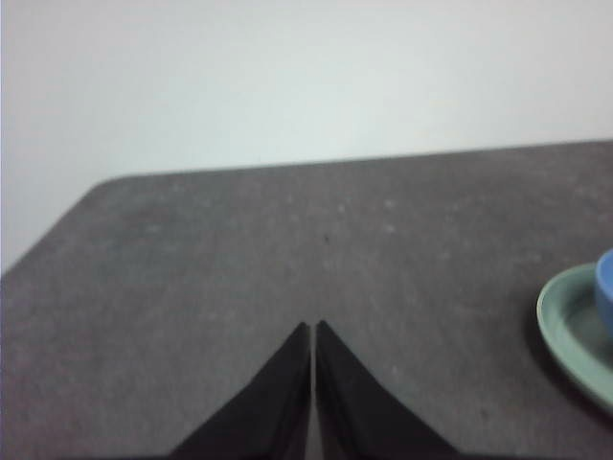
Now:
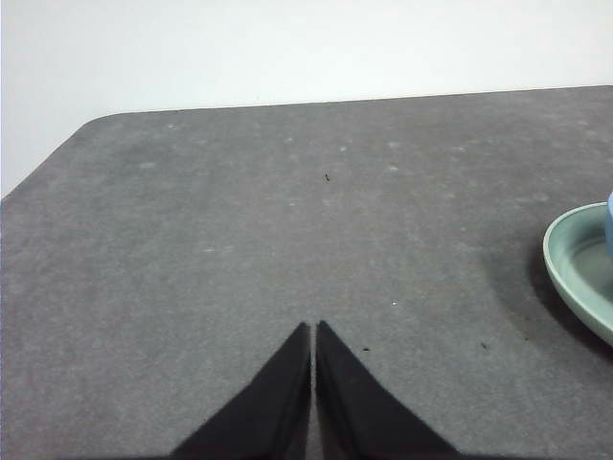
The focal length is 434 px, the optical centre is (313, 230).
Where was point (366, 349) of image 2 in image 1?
hidden
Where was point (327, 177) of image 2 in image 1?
[326, 238]
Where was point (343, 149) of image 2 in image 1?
[342, 209]
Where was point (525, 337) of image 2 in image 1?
[524, 404]
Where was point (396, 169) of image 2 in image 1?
[393, 229]
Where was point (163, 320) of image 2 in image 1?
[167, 391]
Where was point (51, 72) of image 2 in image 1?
[63, 139]
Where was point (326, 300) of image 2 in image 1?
hidden
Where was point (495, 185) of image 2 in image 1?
[489, 244]
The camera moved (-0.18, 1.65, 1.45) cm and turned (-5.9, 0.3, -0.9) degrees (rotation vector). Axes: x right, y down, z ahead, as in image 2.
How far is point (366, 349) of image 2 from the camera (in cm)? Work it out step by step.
Same point in image 1: hidden, so can't triangulate
Depth ≈ 27.0 cm
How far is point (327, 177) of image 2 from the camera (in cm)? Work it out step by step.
Same point in image 1: (326, 238)
Lens distortion: small
Corrected for the turn = (326, 238) rotated by (5.9, -0.3, 0.9) degrees = (324, 193)
Parallax in y = 193 − 177 = 16 px
Pixels from centre = 193 − 230 = -37 px
Depth = (focal length × move down − pixels from centre × move ahead) ÷ parallax = (434 × 1.65 − (-37) × 1.45) ÷ 16 = (716.1 − (-53.65)) ÷ 16 = 769.75 ÷ 16 = 48.1 cm
